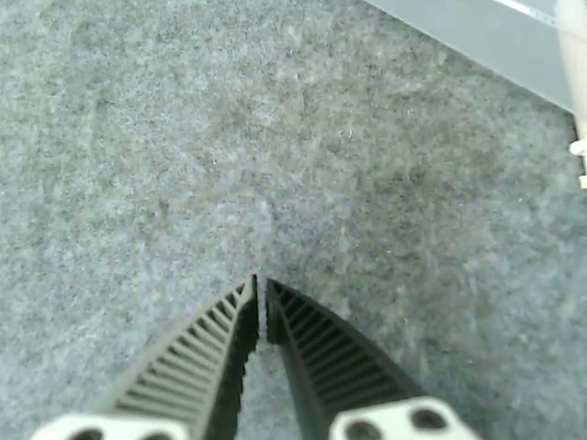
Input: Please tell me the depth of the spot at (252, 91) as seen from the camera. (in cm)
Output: Around 17.5 cm
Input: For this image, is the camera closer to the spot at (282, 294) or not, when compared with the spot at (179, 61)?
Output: Yes
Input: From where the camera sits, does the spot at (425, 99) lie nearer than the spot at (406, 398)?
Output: No
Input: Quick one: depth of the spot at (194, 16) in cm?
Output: Around 18.5 cm
